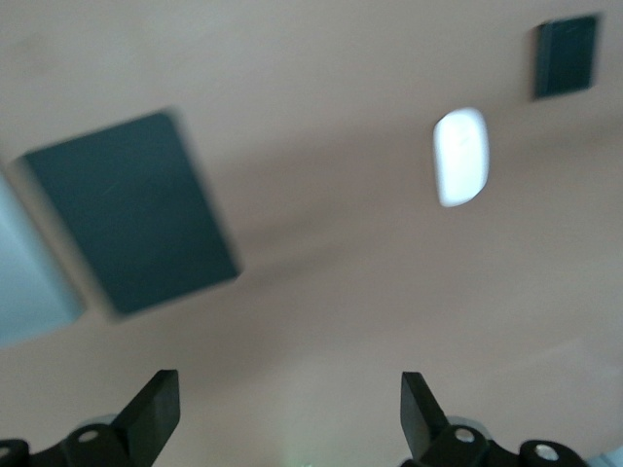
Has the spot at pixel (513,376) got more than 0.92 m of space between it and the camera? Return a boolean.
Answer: False
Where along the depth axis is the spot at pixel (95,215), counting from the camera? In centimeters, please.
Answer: The depth is 40.4 cm.
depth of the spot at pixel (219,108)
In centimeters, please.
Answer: The depth is 39.4 cm.
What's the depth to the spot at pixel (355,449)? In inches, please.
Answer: That's 24.2 in.
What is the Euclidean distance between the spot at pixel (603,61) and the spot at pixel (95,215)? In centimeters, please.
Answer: I'd say 62.7 cm.
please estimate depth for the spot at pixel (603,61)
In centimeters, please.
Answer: It's about 46.5 cm away.
